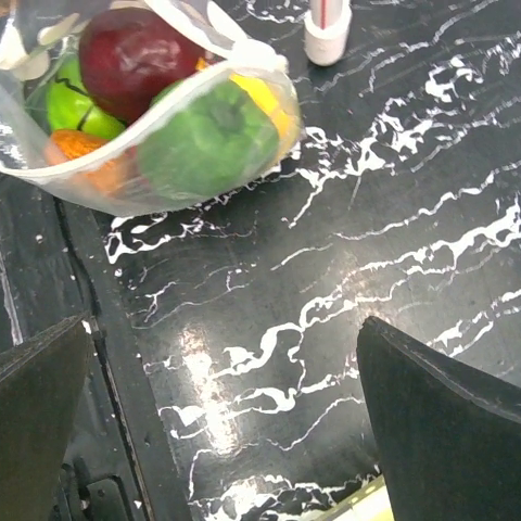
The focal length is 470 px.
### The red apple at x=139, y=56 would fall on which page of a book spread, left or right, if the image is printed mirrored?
Right

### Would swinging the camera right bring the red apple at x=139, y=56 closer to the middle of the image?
No

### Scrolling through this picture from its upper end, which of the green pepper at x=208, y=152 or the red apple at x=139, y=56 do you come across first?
The red apple

